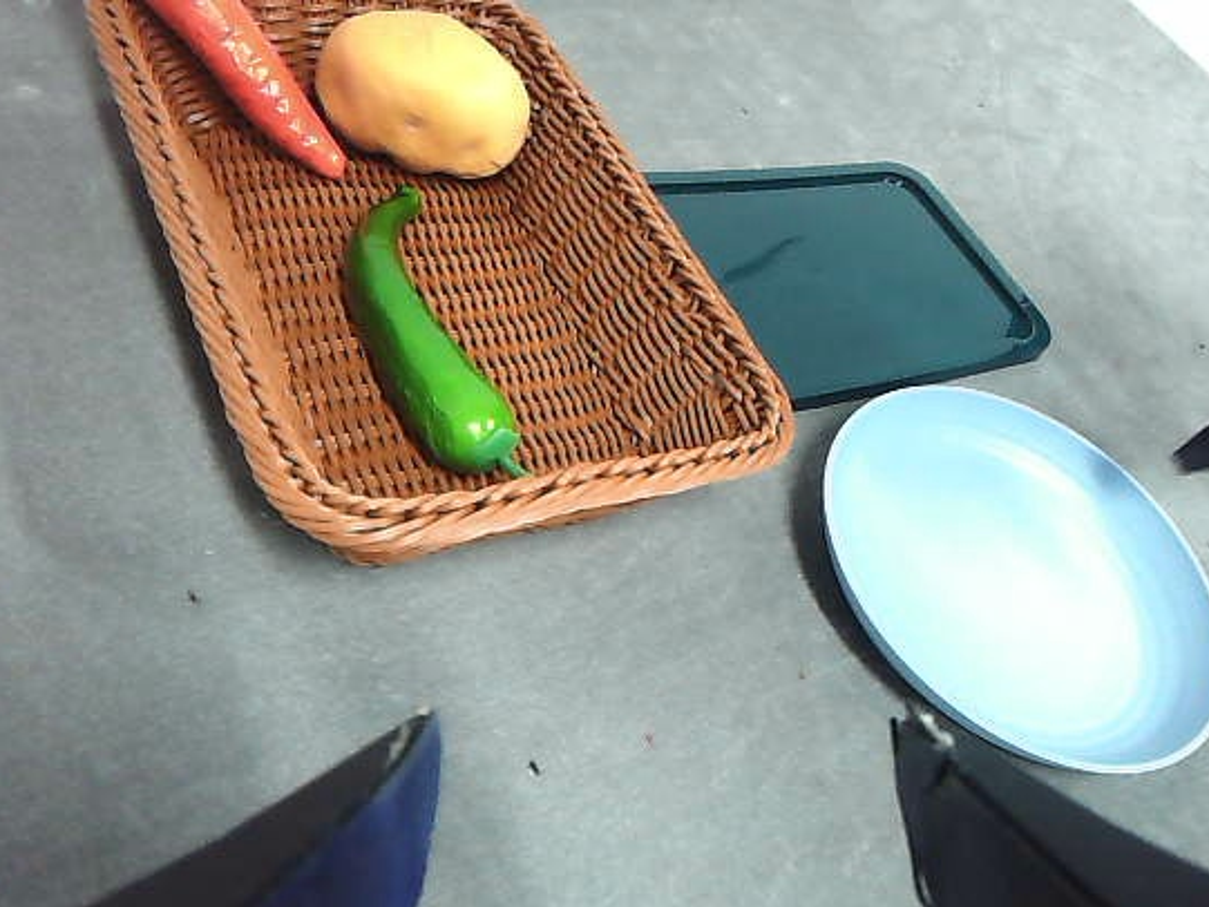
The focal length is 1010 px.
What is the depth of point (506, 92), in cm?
44.4
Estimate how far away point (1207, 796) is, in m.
0.433
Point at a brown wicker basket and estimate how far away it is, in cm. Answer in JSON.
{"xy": [658, 289], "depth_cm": 42.1}
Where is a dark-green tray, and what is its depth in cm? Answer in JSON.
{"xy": [845, 266], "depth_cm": 56.2}
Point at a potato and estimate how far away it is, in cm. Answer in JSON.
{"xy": [425, 88], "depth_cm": 42.3}
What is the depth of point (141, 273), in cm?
39.5
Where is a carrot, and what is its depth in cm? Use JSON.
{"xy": [246, 65], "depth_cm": 40.4}
